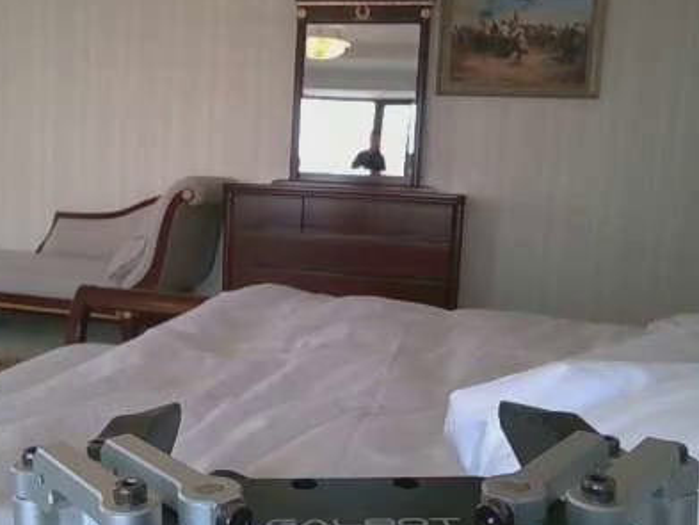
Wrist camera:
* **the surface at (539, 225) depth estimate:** 11.5 ft.
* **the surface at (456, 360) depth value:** 4.1 ft.
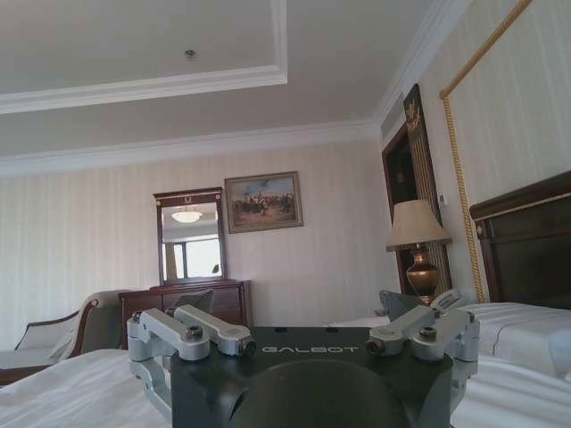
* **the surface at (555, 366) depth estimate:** 3.0 ft.
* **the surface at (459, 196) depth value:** 6.9 ft.
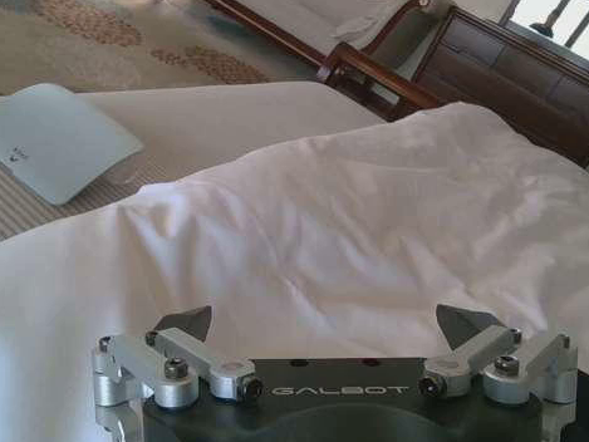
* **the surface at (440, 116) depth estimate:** 3.8 ft.
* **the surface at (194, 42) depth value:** 9.4 ft.
